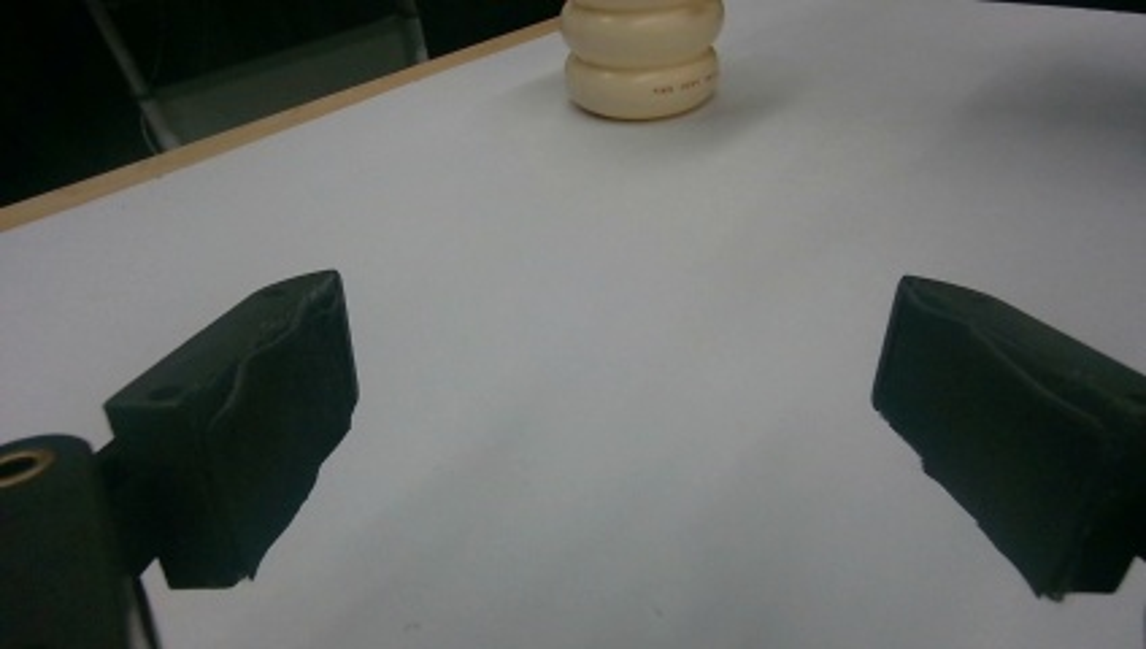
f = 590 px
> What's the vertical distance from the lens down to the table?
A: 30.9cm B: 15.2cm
B
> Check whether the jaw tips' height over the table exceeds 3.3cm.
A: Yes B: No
A
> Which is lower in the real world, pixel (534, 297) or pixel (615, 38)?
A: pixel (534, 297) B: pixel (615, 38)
A
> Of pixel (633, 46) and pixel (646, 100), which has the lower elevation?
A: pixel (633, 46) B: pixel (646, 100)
B
